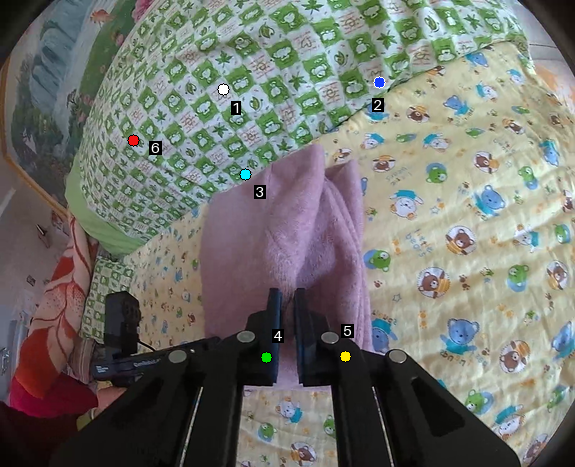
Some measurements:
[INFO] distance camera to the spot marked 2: 9 in
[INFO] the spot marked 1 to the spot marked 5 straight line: 15 in
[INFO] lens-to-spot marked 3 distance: 17 in
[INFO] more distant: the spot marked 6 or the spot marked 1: the spot marked 6
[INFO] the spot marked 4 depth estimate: 3 in
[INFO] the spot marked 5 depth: 3 in
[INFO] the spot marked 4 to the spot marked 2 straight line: 13 in
